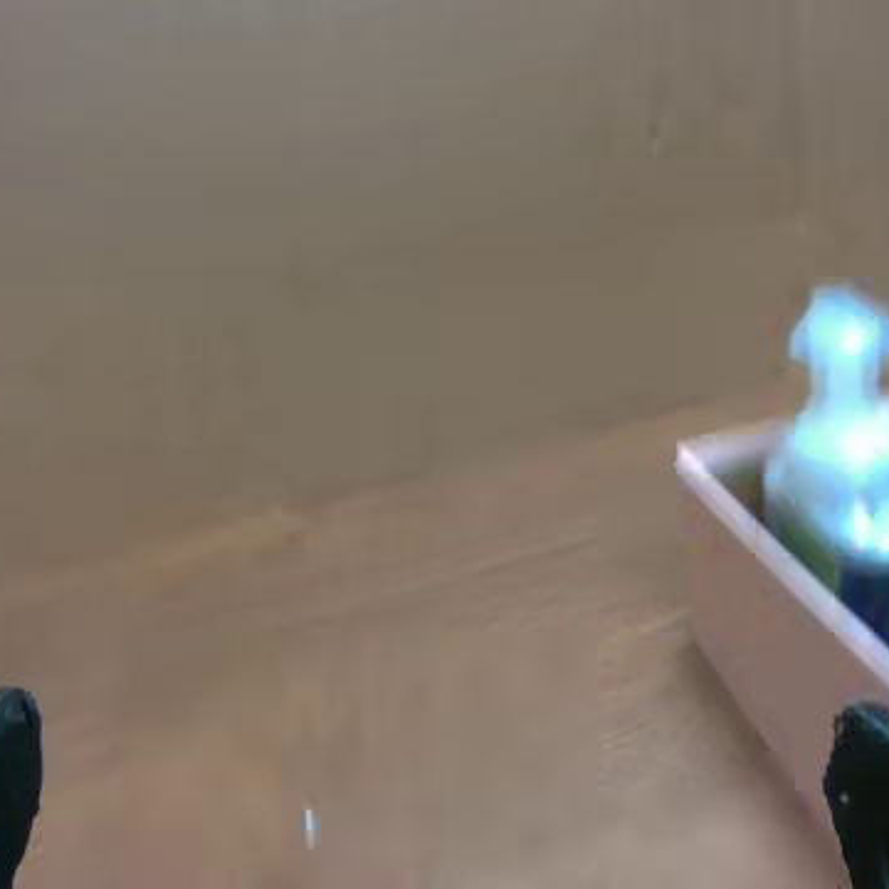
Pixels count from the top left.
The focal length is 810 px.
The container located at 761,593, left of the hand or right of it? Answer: Hmm, right.
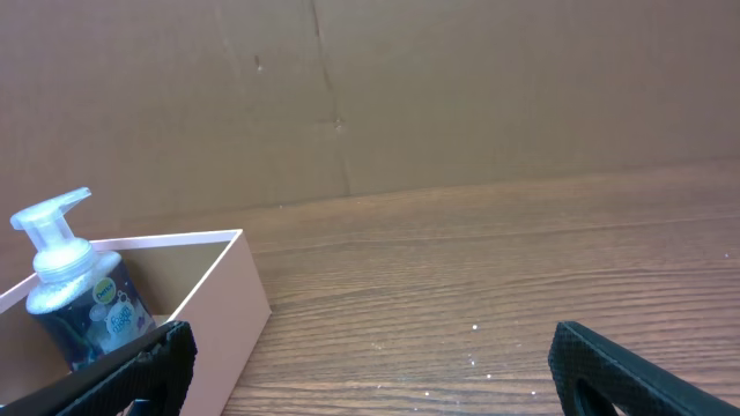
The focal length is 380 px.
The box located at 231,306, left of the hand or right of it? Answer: Hmm, left.
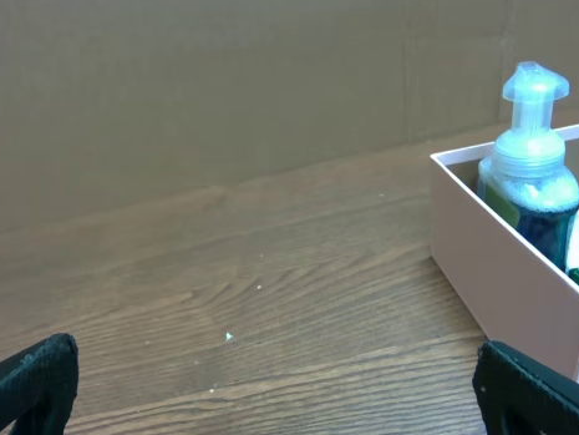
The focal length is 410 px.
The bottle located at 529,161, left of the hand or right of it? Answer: Hmm, right.
